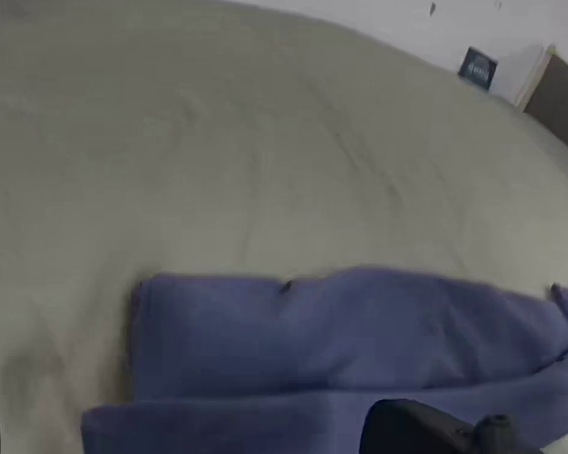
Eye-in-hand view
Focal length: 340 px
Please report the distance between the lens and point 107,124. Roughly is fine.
About 29 cm from the camera.
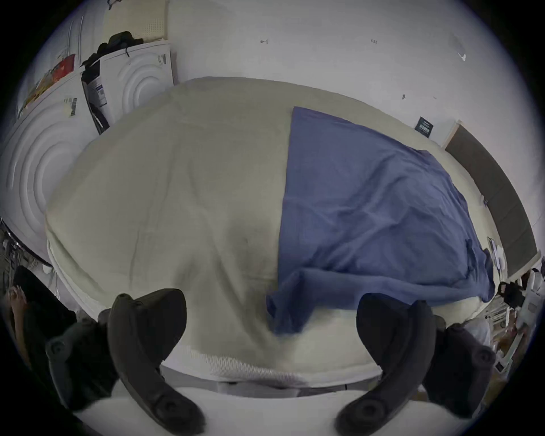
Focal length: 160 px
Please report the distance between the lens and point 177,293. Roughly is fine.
About 7 cm from the camera.
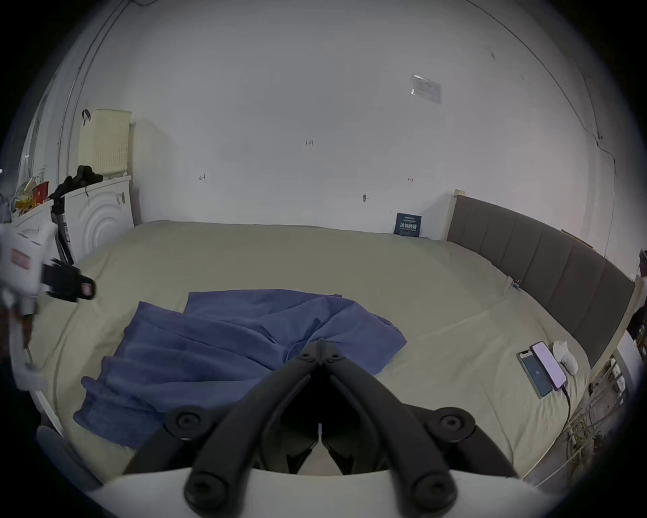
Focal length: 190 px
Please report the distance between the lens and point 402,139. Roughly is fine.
About 91 cm from the camera.
